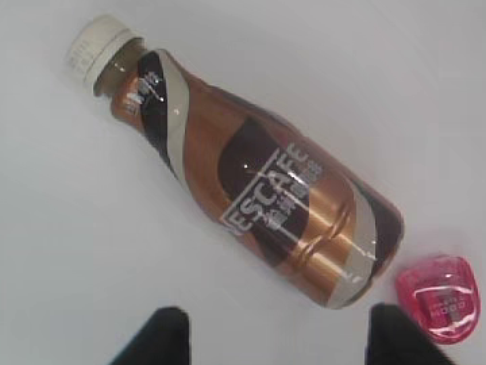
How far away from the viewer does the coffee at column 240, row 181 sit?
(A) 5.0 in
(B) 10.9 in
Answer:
(B) 10.9 in
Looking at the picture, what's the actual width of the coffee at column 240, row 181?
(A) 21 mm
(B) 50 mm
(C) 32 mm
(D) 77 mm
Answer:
(B) 50 mm
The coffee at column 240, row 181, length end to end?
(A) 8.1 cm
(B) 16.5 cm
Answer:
(B) 16.5 cm
